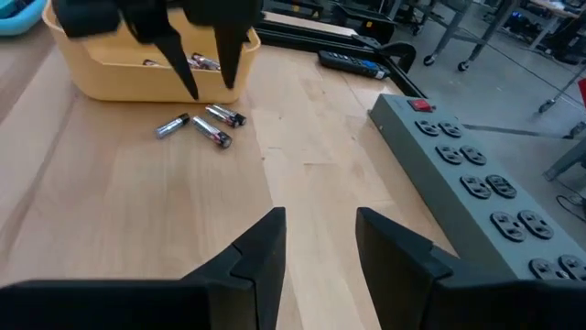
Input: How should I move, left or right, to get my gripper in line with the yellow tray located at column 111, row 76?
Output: Left, judging by the image.
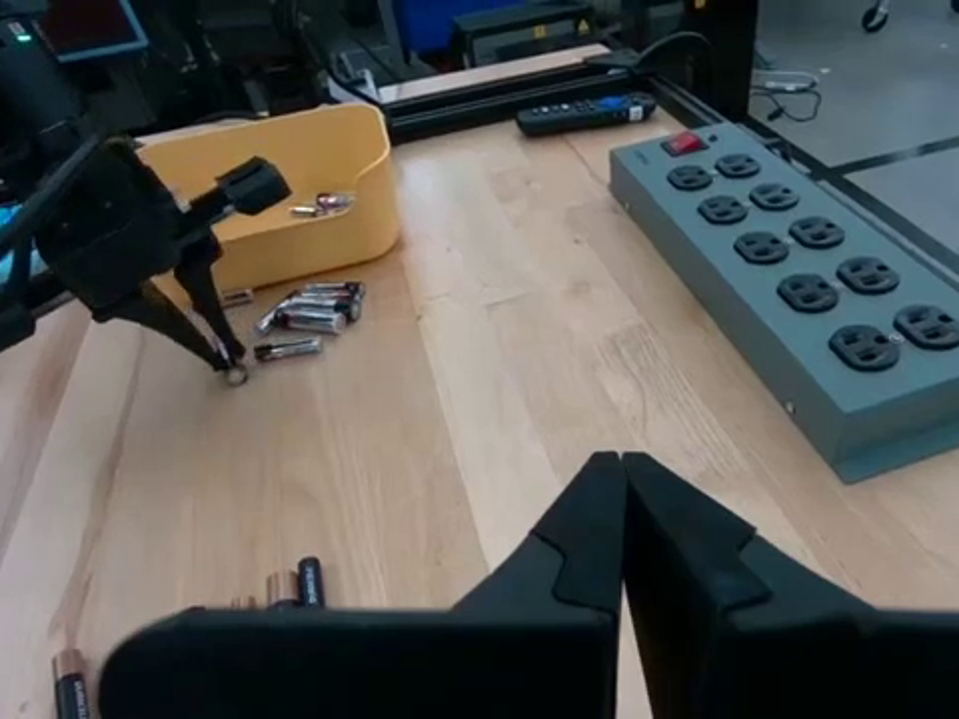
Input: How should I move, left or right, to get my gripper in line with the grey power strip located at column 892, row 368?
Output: Right, judging by the image.
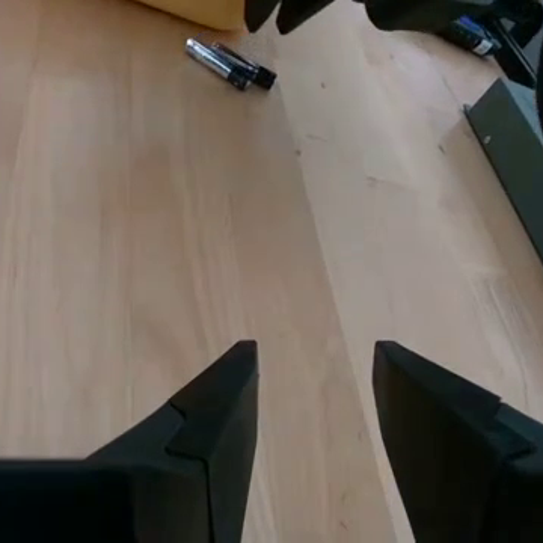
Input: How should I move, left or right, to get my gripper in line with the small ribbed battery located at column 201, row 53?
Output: Left, judging by the image.
